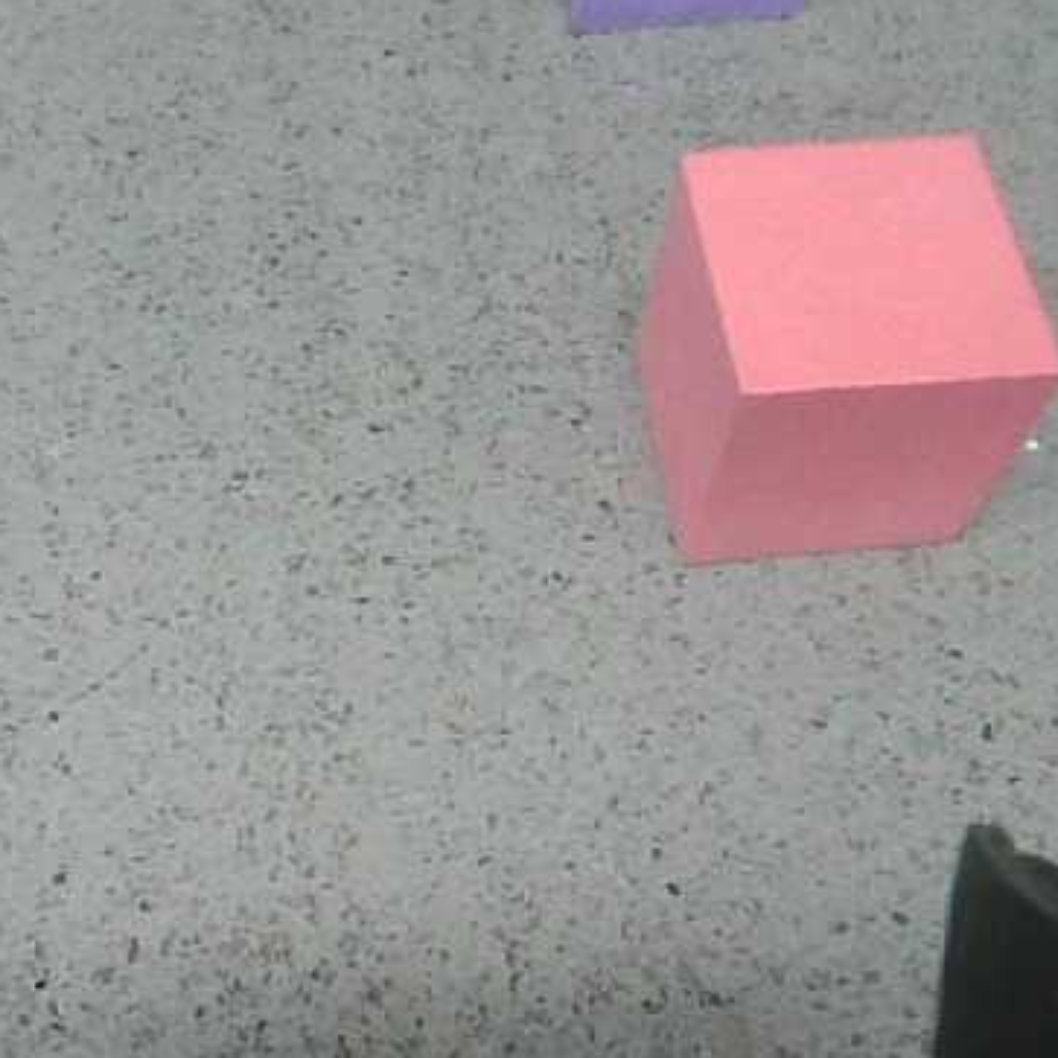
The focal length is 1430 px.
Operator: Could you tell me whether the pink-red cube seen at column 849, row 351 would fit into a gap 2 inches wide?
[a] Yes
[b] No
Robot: b
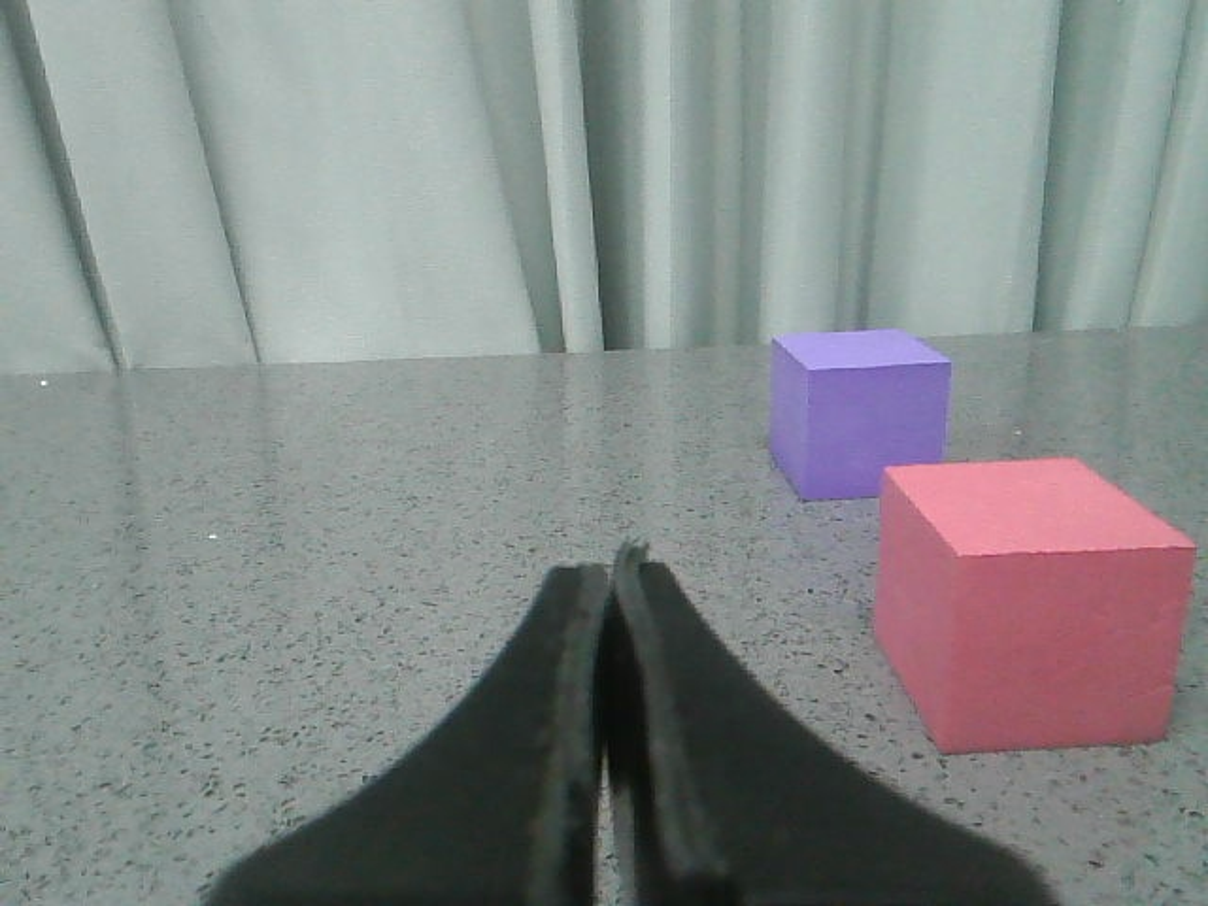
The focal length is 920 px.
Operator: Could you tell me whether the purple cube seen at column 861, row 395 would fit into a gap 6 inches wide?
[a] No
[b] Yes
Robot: b
